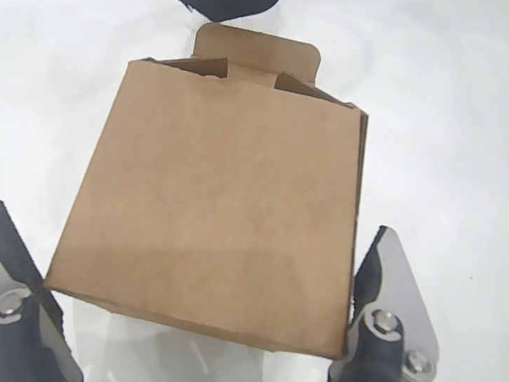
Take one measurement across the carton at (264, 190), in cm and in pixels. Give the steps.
Physical size ≈ 8.3 cm
Edge pixels: (95, 149), (358, 214)
Size in the image = sqrt((358 - 95)^2 + (214 - 149)^2) = 271 px
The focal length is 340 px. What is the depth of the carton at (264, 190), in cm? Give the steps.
Depth = focal length * physical size / size in the image = 340 * 8.3 / 271 = 10.4 cm
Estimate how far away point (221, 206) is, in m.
0.098
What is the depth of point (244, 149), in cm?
10.5
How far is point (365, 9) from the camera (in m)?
0.245
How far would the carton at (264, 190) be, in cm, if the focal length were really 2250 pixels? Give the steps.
Depth = focal length * physical size / size in the image = 2250 * 8.3 / 271 = 68.9 cm
